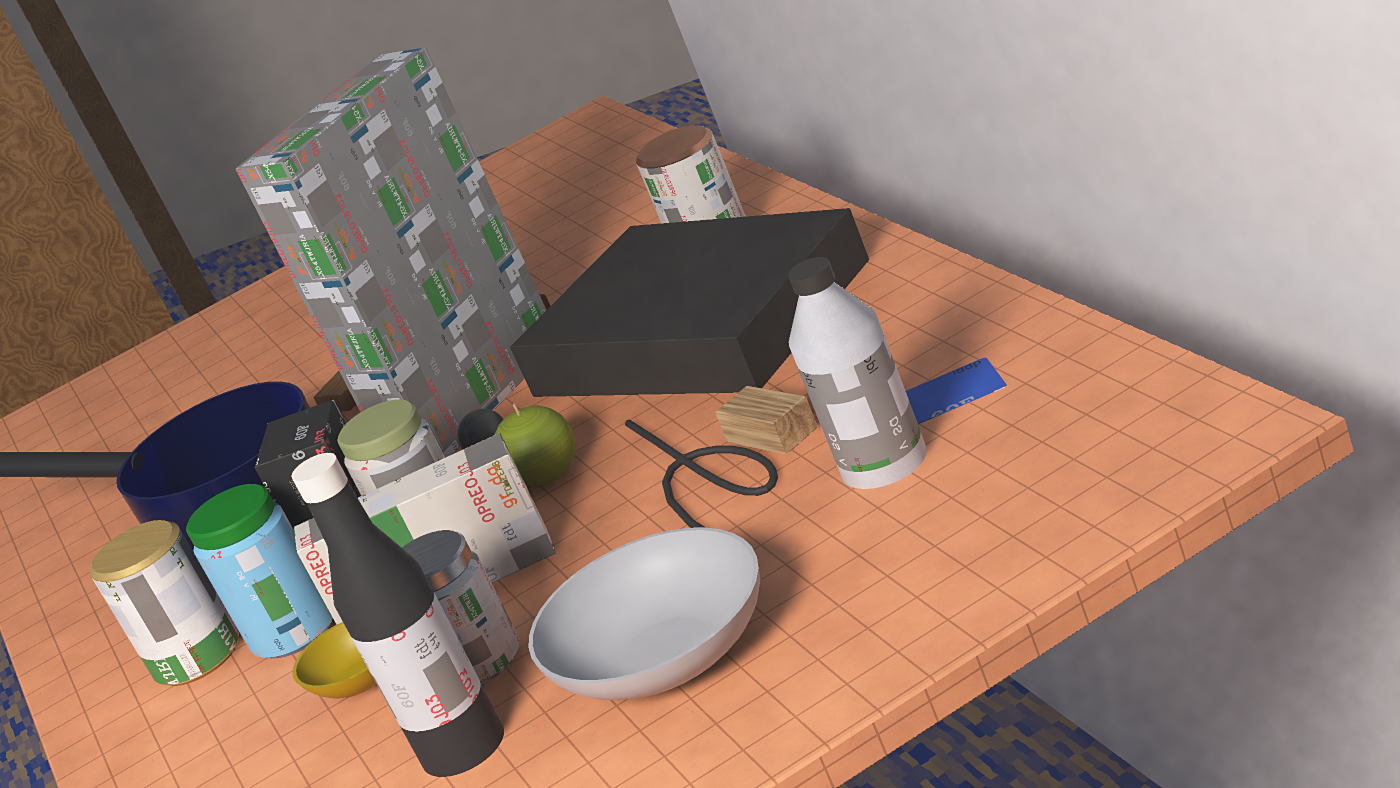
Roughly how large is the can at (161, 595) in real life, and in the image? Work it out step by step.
Real span ≈ 12.6 cm
Opposite edges: (123, 532), (208, 673)
Span in pixels = √((208 − 123)² + (673 − 532)²) = 165 px
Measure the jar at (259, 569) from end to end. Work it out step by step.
Real span ≈ 13.2 cm
Opposite edges: (217, 495), (304, 647)
Span in pixels = √((304 − 217)² + (647 − 495)²) = 175 px
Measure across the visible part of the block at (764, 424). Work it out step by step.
Real span ≈ 4.5 cm
Opposite edges: (760, 448), (772, 390)
Span in pixels = √((772 − 760)² + (448 − 390)²) = 59 px
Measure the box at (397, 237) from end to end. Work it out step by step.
Real span ≈ 29.7 cm
Opposite edges: (325, 97), (485, 408)
Span in pixels = √((485 − 325)² + (408 − 97)²) = 350 px
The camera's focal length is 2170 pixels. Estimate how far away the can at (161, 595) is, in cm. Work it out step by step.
Distance from the camera = focal length × real span / span in pixels = 2170 × 12.6 / 165 = 165.7 cm
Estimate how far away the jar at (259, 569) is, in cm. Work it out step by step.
Distance from the camera = focal length × real span / span in pixels = 2170 × 13.2 / 175 = 163.7 cm
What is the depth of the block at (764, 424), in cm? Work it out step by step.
Distance from the camera = focal length × real span / span in pixels = 2170 × 4.5 / 59 = 165.5 cm
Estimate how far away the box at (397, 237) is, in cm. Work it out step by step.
Distance from the camera = focal length × real span / span in pixels = 2170 × 29.7 / 350 = 184.1 cm
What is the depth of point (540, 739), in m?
1.424
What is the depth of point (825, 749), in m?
1.305
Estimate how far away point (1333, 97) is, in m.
1.447
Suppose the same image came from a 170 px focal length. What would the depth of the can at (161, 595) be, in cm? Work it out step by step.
Distance from the camera = focal length × real span / span in pixels = 170 × 12.6 / 165 = 13.0 cm
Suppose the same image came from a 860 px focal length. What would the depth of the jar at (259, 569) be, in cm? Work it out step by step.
Distance from the camera = focal length × real span / span in pixels = 860 × 13.2 / 175 = 64.9 cm
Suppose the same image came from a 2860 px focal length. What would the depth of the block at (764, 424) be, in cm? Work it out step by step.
Distance from the camera = focal length × real span / span in pixels = 2860 × 4.5 / 59 = 218.1 cm
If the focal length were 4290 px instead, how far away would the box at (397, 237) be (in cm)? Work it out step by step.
Distance from the camera = focal length × real span / span in pixels = 4290 × 29.7 / 350 = 364.0 cm
